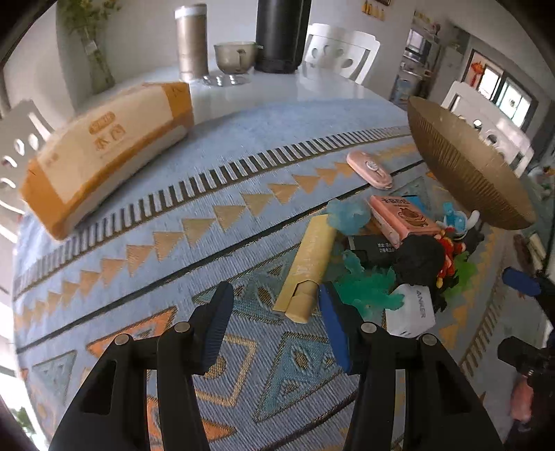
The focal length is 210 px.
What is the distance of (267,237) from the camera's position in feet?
0.51

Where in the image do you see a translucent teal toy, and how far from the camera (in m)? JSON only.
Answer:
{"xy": [368, 291], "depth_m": 0.117}

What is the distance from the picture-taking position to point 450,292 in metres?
0.13

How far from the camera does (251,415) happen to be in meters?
0.09

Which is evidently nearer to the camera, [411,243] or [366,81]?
[411,243]

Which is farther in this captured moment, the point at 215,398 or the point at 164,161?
the point at 164,161

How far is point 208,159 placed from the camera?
7.84 inches

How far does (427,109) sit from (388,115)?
9.0 cm

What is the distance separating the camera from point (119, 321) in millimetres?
107

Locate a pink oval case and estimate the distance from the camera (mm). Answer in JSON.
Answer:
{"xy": [369, 170], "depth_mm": 197}

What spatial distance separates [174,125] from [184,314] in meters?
0.18

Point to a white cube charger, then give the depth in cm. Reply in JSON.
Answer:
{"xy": [413, 312], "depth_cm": 10.0}

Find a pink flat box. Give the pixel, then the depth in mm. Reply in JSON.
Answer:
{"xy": [399, 219], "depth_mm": 135}

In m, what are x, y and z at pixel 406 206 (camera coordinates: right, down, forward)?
(0.108, -0.021, 0.151)

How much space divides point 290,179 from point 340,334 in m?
0.14

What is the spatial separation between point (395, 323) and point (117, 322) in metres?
0.18

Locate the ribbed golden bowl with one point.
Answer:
(461, 167)

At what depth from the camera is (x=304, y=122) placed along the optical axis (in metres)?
0.26

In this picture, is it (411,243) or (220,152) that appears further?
(220,152)

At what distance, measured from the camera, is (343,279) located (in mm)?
126

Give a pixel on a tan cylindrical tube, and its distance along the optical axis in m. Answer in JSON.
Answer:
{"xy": [309, 267], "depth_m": 0.127}

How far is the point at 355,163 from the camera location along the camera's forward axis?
20.2 cm

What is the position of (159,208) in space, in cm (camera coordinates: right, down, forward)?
(-9.8, -2.0, 16.1)
